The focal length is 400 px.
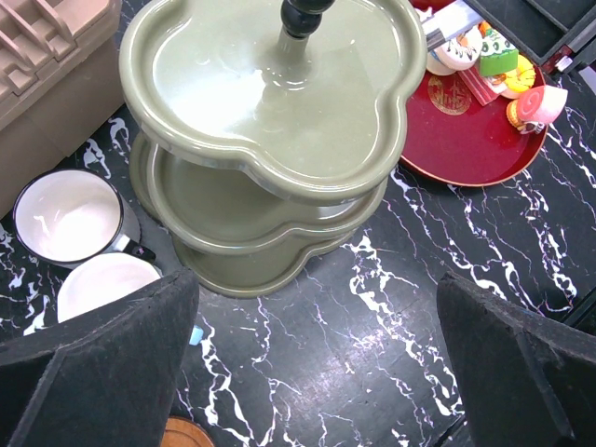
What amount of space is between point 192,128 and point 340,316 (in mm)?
315

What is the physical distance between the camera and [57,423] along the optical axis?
73 mm

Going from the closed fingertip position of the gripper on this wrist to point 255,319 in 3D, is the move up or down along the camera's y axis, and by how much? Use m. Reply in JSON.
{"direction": "down", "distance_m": 0.091}

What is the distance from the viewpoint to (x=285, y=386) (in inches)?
17.84

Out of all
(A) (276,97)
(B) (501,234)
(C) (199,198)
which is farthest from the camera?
(B) (501,234)

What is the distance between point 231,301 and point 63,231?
0.18 metres

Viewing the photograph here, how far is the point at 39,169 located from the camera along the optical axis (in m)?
0.43

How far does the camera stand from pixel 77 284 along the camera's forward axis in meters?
0.34

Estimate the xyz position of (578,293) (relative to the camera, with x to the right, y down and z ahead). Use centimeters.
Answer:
(40.1, 10.0, 54.5)

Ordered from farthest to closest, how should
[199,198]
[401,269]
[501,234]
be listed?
[501,234] → [401,269] → [199,198]

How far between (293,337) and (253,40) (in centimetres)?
32.3

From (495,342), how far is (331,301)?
1.290 ft

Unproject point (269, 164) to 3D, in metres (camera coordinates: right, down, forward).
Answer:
(-0.016, -0.035, 0.239)

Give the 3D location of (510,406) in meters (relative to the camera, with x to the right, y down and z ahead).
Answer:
(0.049, 0.042, 0.089)

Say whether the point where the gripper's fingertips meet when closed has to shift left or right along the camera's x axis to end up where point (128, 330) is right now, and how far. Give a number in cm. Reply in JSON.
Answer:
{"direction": "left", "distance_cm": 4.7}

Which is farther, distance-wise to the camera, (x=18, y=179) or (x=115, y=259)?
(x=18, y=179)

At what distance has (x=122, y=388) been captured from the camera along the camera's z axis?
96mm

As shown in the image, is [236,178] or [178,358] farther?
[236,178]

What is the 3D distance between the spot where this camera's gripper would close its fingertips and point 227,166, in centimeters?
11.9

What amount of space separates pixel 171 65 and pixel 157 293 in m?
0.18

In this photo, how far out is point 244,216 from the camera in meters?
0.35

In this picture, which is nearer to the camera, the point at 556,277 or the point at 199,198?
the point at 199,198

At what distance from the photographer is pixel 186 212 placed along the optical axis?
0.34 m

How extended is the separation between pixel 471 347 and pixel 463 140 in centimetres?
51.3

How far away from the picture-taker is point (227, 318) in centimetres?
45.9

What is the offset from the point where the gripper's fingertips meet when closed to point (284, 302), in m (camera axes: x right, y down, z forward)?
(-0.022, 0.073, 0.325)

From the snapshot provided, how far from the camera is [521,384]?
0.08m
